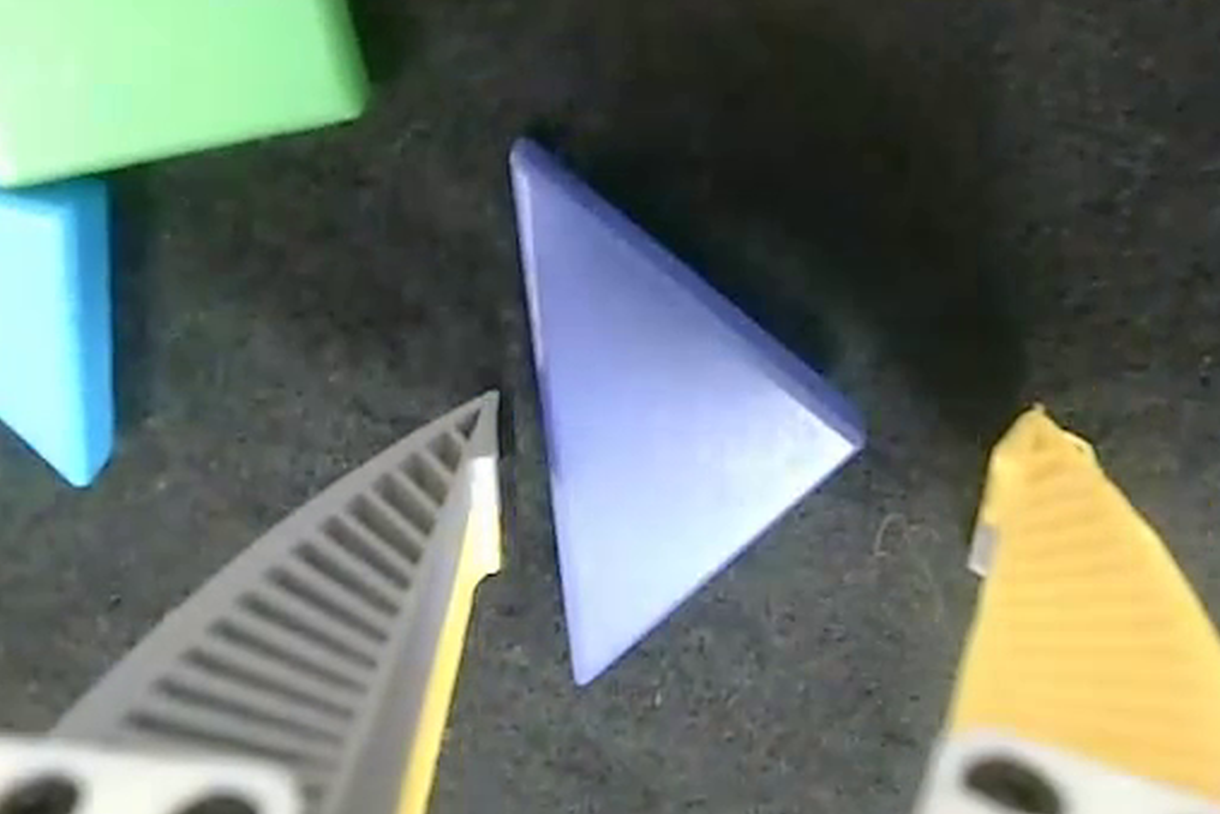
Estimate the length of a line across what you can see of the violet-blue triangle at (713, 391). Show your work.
True span ≈ 3.2 cm
Opposite edges: (544, 412), (823, 378)
Span in pixels = √((823 - 544)² + (412 - 378)²) = 281 px
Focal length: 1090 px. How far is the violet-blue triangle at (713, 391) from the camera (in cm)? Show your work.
Distance = focal length · true span / span in pixels = 1090 · 3.2 / 281 = 12.4 cm
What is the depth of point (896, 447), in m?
0.14
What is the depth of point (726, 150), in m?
0.12
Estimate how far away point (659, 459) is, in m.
0.12
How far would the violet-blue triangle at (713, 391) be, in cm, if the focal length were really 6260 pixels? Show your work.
Distance = focal length · true span / span in pixels = 6260 · 3.2 / 281 = 71.3 cm
